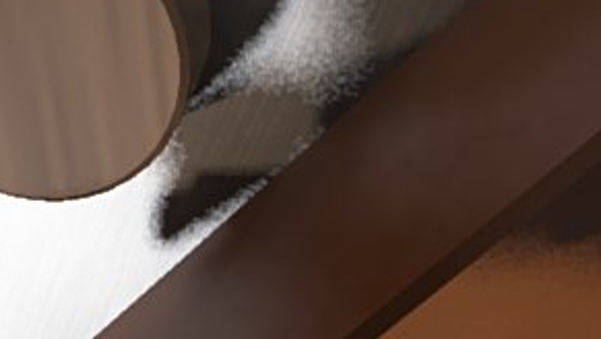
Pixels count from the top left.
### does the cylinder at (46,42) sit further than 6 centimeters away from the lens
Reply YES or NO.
YES

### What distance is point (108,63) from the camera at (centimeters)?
Approximately 10.2 centimeters

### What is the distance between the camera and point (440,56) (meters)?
Approximately 0.115 meters

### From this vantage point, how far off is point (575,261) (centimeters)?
Approximately 13.4 centimeters

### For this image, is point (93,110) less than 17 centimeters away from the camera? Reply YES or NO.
YES

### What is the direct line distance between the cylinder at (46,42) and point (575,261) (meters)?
Approximately 0.083 meters

